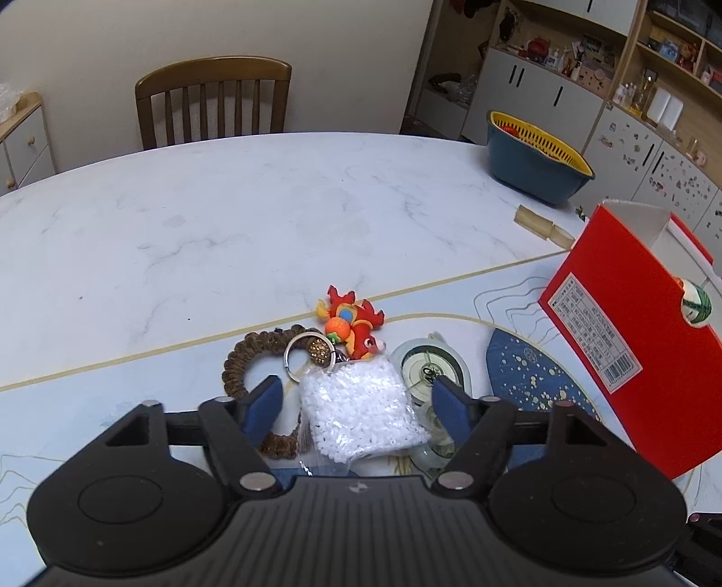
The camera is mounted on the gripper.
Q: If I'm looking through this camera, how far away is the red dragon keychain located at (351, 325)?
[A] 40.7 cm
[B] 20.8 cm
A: B
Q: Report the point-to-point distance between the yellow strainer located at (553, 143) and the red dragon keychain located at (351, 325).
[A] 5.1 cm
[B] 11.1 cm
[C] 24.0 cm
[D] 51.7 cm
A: D
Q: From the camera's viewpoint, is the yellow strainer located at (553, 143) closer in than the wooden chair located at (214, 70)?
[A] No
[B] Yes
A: B
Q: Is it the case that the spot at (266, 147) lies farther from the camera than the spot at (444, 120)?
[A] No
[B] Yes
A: A
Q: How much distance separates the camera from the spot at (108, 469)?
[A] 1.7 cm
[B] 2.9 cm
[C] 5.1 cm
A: C
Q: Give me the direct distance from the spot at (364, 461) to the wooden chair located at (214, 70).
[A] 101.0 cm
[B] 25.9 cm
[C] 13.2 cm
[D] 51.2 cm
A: A
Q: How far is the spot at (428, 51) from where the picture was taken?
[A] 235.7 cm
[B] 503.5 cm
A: A
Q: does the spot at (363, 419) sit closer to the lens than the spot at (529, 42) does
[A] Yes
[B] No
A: A
